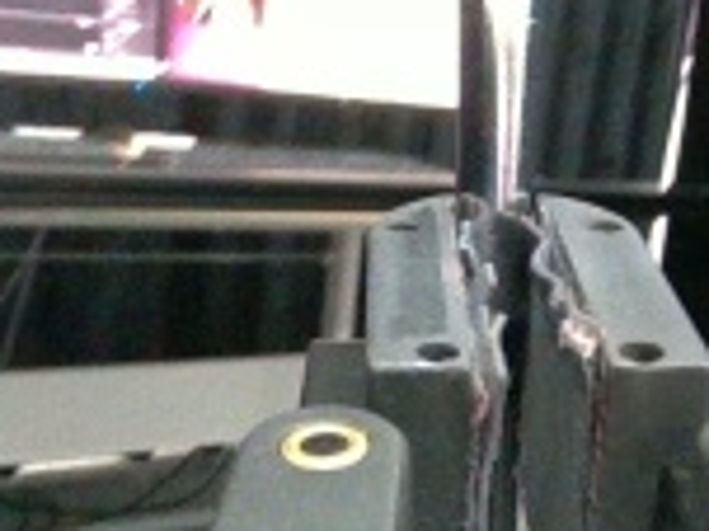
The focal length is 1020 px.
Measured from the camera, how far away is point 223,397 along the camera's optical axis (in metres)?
1.659

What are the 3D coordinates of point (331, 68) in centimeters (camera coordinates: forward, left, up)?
(159.3, 3.5, 30.8)

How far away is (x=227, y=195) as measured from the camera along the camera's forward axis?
3.302 feet

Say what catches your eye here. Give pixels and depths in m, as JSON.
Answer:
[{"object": "makeup brush", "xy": [490, 21], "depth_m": 0.088}]

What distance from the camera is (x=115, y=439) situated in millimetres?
1605

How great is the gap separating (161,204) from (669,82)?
1636mm

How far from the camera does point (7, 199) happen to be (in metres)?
0.906

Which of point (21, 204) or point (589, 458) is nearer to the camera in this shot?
point (589, 458)

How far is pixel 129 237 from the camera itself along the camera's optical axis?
5.843 feet

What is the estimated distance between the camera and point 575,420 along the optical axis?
3.14 inches

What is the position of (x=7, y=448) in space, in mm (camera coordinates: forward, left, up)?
(1540, 514, -272)

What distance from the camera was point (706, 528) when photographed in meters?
0.067

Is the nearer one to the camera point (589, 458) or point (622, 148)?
point (589, 458)

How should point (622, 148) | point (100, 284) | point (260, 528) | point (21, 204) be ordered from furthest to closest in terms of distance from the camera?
point (622, 148), point (100, 284), point (21, 204), point (260, 528)

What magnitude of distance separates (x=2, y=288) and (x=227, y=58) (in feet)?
1.833

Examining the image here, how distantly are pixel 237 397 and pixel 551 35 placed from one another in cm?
102.9

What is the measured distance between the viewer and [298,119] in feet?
5.576

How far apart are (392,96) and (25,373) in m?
0.708
